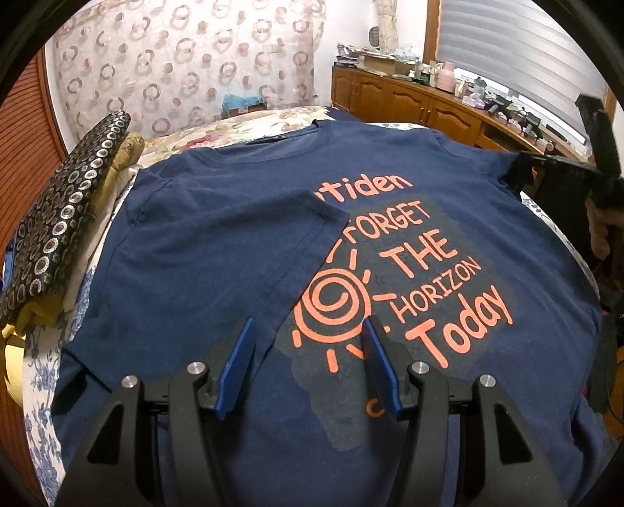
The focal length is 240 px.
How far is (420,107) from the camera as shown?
117.0cm

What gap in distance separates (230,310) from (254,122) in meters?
1.26

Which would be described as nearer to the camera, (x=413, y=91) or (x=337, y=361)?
(x=337, y=361)

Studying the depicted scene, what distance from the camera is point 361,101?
5.352ft

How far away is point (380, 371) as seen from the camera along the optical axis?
8.6 centimetres

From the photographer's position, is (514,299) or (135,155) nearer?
(514,299)

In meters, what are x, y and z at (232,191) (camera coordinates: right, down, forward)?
(-0.072, -0.063, 0.209)

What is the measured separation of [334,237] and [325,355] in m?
0.09

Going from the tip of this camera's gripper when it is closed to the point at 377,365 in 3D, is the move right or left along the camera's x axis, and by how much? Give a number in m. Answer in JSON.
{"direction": "right", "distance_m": 0.028}

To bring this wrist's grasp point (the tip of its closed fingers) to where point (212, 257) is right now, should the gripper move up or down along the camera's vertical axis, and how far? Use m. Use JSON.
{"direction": "up", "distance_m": 0.036}

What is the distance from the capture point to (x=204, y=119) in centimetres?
158.5

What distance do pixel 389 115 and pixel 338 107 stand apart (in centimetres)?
71.7

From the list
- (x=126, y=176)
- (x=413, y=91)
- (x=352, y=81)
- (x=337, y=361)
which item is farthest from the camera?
(x=352, y=81)

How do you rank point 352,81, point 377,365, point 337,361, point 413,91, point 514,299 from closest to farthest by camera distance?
point 377,365 → point 337,361 → point 514,299 → point 413,91 → point 352,81

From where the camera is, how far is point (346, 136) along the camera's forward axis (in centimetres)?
30.4

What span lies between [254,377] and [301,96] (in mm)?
2246

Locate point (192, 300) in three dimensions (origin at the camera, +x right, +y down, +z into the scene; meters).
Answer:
(-0.072, 0.025, 0.133)

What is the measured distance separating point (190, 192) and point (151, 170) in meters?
0.10

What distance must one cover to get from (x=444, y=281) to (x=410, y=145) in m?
0.24

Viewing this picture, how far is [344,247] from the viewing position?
16.5cm

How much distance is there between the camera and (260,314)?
0.13m

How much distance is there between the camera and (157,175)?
229 millimetres

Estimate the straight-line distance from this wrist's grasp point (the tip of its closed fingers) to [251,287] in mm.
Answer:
41

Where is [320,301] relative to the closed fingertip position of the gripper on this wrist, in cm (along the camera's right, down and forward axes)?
(0.7, -1.0, 0.8)

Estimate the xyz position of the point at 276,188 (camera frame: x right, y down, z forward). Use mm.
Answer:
(-31, -66, 214)

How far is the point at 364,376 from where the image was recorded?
0.11m

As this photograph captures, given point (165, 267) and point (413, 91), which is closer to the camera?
point (165, 267)
